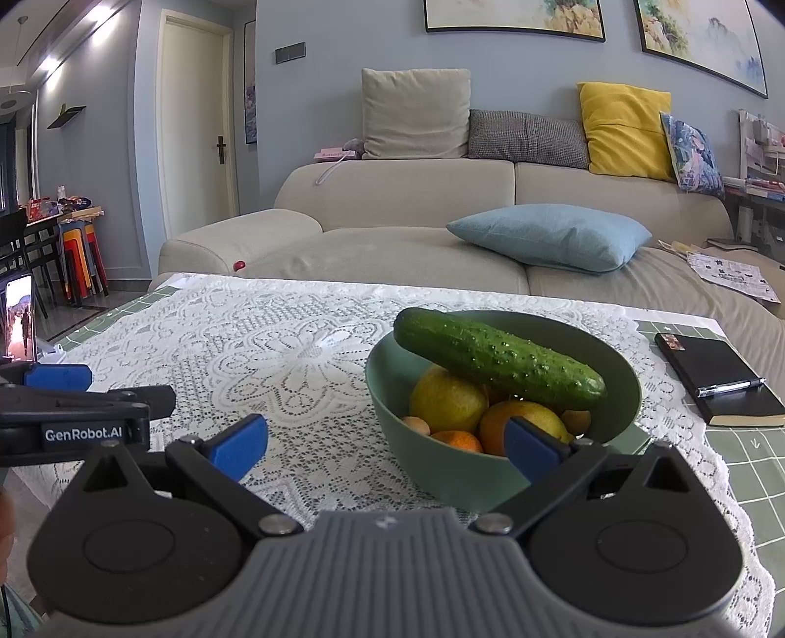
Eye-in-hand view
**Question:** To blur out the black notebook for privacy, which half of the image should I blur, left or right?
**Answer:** Right

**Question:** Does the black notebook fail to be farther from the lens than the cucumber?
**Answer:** No

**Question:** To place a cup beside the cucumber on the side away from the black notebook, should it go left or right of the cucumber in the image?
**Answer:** Left

